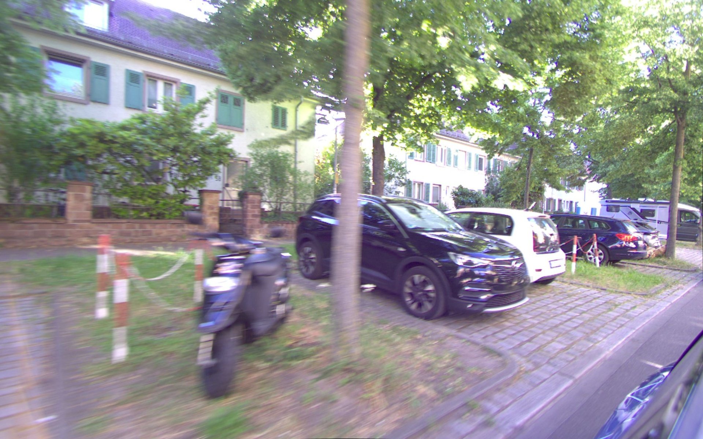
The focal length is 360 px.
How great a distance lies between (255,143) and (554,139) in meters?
16.9

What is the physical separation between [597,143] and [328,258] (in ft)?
36.7

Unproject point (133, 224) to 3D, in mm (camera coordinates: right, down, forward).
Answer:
(-5983, 253, 10210)

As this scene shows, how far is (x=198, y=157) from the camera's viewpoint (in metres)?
10.8

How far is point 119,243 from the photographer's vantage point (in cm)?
962

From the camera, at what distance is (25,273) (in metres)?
5.77

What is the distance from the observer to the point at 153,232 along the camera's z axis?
1057cm

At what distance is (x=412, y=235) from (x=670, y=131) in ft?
43.5

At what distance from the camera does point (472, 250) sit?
4.56 meters

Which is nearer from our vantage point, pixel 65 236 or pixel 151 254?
pixel 151 254

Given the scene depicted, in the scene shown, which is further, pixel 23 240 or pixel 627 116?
pixel 627 116

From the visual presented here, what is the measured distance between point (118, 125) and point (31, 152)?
200cm

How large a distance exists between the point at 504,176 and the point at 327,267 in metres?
16.8

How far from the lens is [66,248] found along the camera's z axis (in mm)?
8378

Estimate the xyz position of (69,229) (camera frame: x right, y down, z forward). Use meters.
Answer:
(-7.08, 0.34, 9.27)

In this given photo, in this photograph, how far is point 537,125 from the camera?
16.9 meters

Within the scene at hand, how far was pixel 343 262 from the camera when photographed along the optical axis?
240 inches

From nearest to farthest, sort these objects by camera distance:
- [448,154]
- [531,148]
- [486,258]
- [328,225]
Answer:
[486,258]
[328,225]
[531,148]
[448,154]

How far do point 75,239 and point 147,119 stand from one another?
3.50 meters

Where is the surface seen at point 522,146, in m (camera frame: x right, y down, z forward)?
(8.02, -3.03, 16.59)

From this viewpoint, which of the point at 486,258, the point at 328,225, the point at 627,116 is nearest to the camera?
the point at 486,258

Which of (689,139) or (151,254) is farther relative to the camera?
(689,139)

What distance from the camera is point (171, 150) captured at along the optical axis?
10.0 metres
